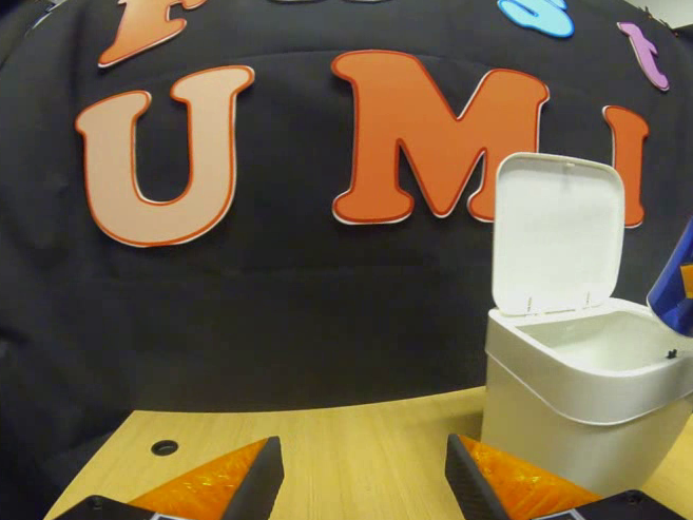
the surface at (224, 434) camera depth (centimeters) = 51.8
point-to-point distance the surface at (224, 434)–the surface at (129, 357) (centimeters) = 23.9
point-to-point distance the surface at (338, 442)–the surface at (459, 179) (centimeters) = 53.1
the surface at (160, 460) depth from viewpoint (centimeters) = 42.1
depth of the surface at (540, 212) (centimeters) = 35.2
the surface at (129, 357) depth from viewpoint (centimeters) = 49.3
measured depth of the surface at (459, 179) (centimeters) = 49.7
